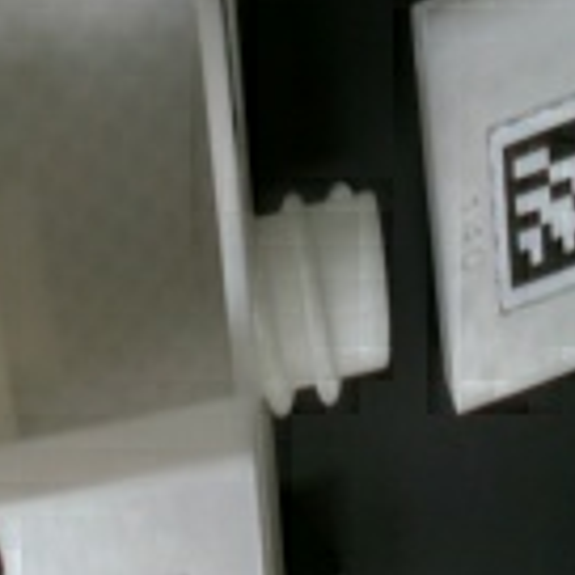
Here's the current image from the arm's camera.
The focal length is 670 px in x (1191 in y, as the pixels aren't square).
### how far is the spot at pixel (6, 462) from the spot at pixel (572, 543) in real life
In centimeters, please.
14.5 cm

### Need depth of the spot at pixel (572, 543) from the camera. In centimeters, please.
18.4 cm

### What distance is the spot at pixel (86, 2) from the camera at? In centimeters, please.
14.6 cm

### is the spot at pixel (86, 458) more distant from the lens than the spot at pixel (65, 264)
Nope

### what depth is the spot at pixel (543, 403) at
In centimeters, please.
17.4 cm

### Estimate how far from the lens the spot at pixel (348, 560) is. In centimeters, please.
18.1 cm

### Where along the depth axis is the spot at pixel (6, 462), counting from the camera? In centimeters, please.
11.3 cm

